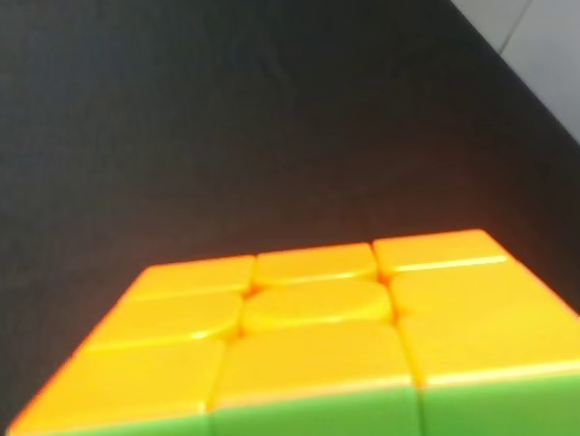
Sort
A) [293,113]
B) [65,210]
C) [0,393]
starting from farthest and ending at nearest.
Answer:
[293,113]
[65,210]
[0,393]

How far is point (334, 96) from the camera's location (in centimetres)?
45.9

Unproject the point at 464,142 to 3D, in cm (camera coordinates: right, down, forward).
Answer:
(10.9, -4.7, 46.1)

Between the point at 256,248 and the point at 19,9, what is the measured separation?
0.674 feet

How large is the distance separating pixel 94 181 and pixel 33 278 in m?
0.063

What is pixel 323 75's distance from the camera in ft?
1.534

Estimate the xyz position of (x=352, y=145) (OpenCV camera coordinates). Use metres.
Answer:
(0.037, -0.043, 0.439)

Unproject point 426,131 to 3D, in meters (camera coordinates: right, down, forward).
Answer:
(0.086, -0.054, 0.459)

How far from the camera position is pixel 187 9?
1.552 feet

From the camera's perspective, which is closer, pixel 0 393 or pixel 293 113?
pixel 0 393

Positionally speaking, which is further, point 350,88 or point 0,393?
point 350,88

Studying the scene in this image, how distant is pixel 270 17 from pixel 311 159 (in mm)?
117

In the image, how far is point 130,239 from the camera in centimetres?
37.0

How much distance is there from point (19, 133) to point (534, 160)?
0.306 metres

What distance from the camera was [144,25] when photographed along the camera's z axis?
45.6 cm

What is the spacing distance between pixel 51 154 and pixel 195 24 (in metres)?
0.135

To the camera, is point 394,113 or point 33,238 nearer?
point 33,238

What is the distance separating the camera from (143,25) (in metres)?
0.456

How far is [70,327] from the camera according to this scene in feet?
1.107

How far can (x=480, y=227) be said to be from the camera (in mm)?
425

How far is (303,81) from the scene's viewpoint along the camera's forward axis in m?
0.460

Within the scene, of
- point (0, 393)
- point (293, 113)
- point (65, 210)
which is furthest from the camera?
point (293, 113)

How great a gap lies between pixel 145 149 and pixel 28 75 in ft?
0.259
